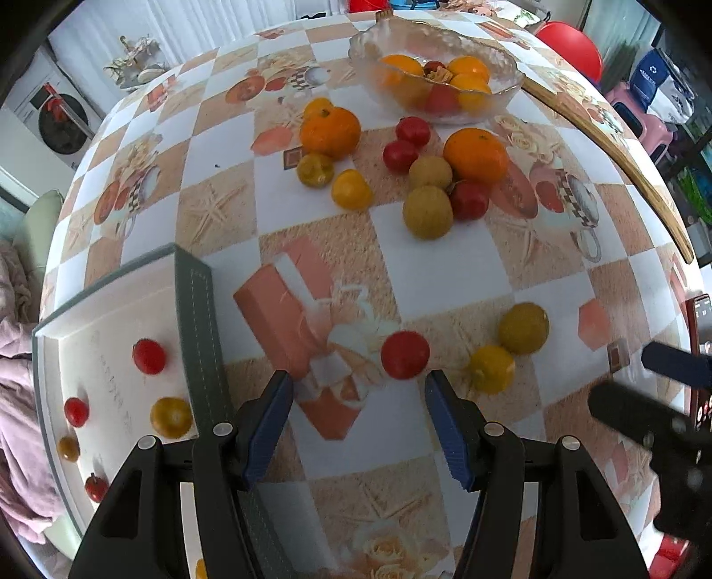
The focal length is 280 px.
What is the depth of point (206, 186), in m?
0.160
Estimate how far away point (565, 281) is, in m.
0.131
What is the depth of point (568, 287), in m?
0.130
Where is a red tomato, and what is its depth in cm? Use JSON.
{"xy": [404, 354], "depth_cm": 11.3}
